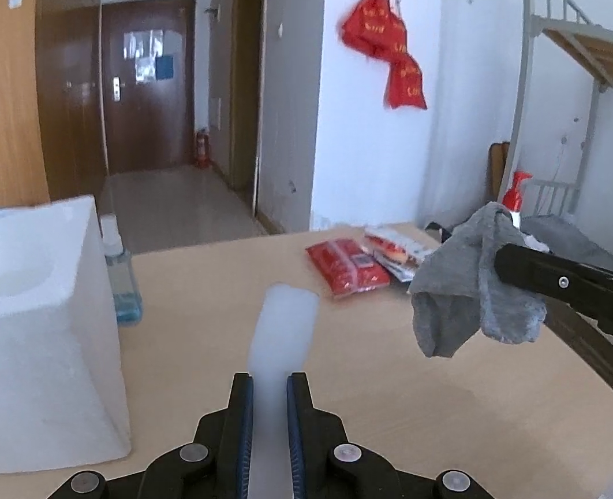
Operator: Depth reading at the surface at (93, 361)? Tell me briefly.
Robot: 18 cm or so.
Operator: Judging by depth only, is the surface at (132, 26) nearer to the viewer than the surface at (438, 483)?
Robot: No
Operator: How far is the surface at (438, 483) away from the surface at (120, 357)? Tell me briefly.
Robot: 34 cm or so.
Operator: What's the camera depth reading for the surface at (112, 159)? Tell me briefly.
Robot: Looks like 345 cm.
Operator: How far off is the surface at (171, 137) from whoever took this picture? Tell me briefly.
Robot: 367 cm.
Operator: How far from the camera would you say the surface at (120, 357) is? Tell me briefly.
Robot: It's 32 cm away.
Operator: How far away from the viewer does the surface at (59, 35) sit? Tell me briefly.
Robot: 133 cm from the camera.
